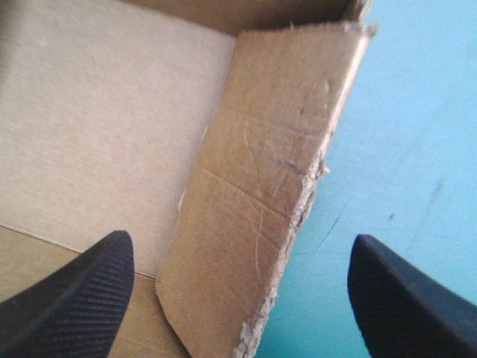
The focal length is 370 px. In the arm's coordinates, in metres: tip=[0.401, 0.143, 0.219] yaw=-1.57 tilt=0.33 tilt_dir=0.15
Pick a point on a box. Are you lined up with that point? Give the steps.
Box: at (179, 130)
Spot straight below the gripper: (248, 201)
Offset right in the picture ≈ -0.048 m
Offset up in the picture ≈ 0.048 m
Picture right, in the arm's axes = (cos(yaw), sin(yaw)) = (cos(-1.57), sin(-1.57)) = (0.001, -1.000)
Picture up, in the arm's axes = (-sin(yaw), cos(yaw)) = (1.000, 0.001)
Move = offset right · picture right + offset up · picture up = -0.048 · (0.001, -1.000) + 0.048 · (1.000, 0.001) = (0.048, 0.048) m
Goal = tip + move = (0.401, 0.143) + (0.048, 0.048) = (0.449, 0.191) m
Length of the move = √(0.048² + 0.048²) = 0.068 m
Lined up (within 0.02 m)? 0.068 ≥ 0.02, so no
